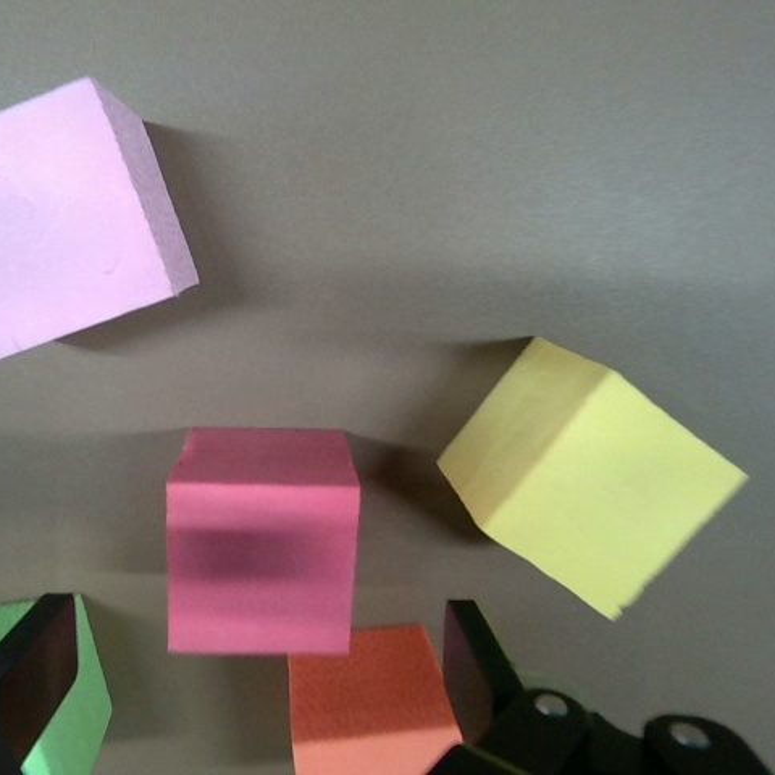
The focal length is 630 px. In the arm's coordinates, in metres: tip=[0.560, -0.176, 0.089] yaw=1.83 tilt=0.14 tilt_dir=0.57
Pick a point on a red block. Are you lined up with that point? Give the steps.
Red block: at (260, 541)
Where the gripper would land: (263, 567)
Gap right in the image ≈ -0.001 m
Gap up in the image ≈ 0.009 m
Image right, in the arm's axes = (cos(yaw), sin(yaw)) = (cos(1.83), sin(1.83)) = (-0.256, 0.967)
Image up, in the arm's axes = (-sin(yaw), cos(yaw)) = (-0.967, -0.256)
Move = gap right × image right + gap up × image up = -0.001 × (-0.256, 0.967) + 0.009 × (-0.967, -0.256) = (-0.008, -0.003) m
Goal = tip + move = (0.560, -0.176) + (-0.008, -0.003) = (0.552, -0.179) m
Length of the move = √((-0.008)² + (-0.003)²) = 0.009 m
Lined up (within 0.02 m)? 0.009 < 0.02, so yes
